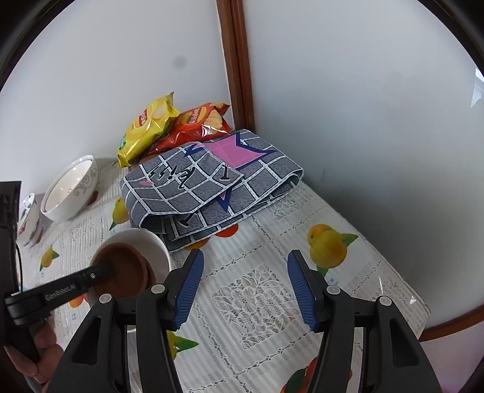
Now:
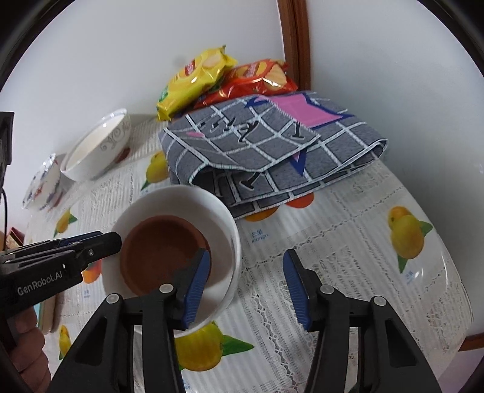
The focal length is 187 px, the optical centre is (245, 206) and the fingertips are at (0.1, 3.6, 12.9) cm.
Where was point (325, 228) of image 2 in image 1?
[247, 251]
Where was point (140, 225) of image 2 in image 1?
[109, 258]
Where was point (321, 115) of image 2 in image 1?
[247, 155]
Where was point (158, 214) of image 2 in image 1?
[122, 249]
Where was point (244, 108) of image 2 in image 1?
[184, 157]
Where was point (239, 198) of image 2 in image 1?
[177, 234]
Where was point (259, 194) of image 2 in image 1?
[193, 229]
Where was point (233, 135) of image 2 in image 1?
[175, 182]
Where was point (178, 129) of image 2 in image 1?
[133, 179]
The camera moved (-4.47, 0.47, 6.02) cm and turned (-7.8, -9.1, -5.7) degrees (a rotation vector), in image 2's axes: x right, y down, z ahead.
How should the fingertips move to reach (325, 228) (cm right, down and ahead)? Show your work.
Same point in image 1: (247, 251)
Lens distortion: too large to triangulate
Estimated depth ≈ 17.3 cm
Right of the camera ≈ 7.9 cm
Down from the camera ≈ 2.2 cm
Offset = (right, down, depth) - fingertips = (7.9, 2.2, 17.3) - (0.1, 3.6, 12.9) = (7.8, -1.4, 4.4) cm
Between the fingers? no
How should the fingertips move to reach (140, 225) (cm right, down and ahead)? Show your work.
Same point in image 1: (109, 258)
Lens distortion: too large to triangulate
Estimated depth ≈ 13.8 cm
Right of the camera ≈ -8.9 cm
Down from the camera ≈ 1.6 cm
Offset = (right, down, depth) - fingertips = (-8.9, 1.6, 13.8) - (0.1, 3.6, 12.9) = (-9.0, -2.0, 0.9) cm
Between the fingers? no
